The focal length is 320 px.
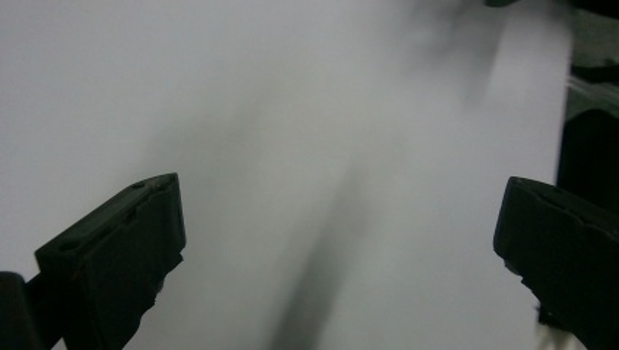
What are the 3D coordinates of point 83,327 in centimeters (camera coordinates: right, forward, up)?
(-4.2, 5.8, -2.8)

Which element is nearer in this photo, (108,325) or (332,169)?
(108,325)

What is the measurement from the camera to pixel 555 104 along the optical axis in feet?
0.770

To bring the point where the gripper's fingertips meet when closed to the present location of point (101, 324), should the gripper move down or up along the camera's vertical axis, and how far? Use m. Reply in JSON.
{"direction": "down", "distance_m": 0.021}

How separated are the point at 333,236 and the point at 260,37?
141 millimetres

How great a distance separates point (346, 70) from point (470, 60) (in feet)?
0.327

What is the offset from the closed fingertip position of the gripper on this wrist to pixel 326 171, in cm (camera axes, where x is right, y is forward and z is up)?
(0.0, 7.5, 1.0)

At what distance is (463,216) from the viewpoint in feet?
0.631

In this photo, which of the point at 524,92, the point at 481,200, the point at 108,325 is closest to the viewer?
the point at 108,325

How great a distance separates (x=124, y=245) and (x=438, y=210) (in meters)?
0.171

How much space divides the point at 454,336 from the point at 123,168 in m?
0.199

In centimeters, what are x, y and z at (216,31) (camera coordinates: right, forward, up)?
(-6.2, 21.0, 9.6)

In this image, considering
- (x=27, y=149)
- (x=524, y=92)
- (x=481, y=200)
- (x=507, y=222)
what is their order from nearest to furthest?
(x=507, y=222) → (x=27, y=149) → (x=481, y=200) → (x=524, y=92)

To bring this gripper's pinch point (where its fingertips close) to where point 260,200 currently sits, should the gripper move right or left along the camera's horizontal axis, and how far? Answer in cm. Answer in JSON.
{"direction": "left", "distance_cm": 3.7}

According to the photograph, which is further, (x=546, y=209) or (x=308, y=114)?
(x=308, y=114)

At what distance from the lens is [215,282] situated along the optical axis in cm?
15.8

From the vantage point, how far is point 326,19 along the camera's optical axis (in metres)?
0.229

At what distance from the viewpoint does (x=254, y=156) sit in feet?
0.604

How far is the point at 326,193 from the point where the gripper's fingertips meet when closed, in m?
0.070

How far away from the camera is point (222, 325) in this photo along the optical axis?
0.498 feet

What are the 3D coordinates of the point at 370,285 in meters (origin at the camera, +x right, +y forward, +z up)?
(0.032, 0.170, -0.059)

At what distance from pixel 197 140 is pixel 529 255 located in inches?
6.41

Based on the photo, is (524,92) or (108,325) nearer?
(108,325)

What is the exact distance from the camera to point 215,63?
0.202 metres

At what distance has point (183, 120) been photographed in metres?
0.185

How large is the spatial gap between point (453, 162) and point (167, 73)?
189 millimetres

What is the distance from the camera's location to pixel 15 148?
16.5 centimetres
